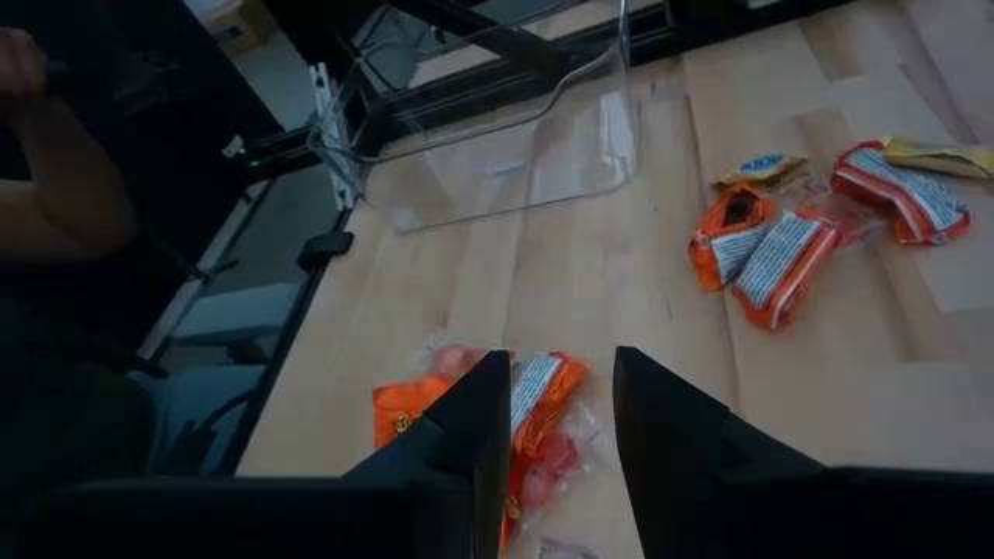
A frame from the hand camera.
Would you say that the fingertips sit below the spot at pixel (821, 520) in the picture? No
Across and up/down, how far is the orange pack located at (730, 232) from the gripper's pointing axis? Right by 12.4 centimeters; down by 2.0 centimeters
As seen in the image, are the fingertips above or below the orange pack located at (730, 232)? Below
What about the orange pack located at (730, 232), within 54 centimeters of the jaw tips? Yes
